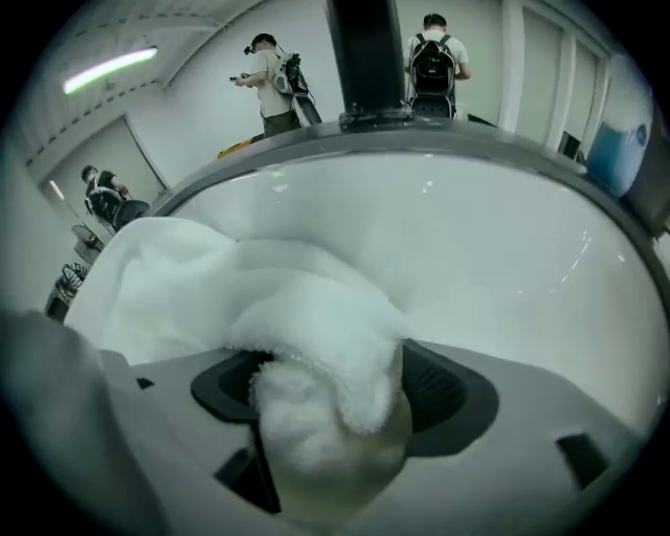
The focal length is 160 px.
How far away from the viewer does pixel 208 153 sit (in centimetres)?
266.6

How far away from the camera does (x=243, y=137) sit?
2331mm

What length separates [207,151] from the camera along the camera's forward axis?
2621 mm

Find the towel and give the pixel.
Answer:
(208, 282)
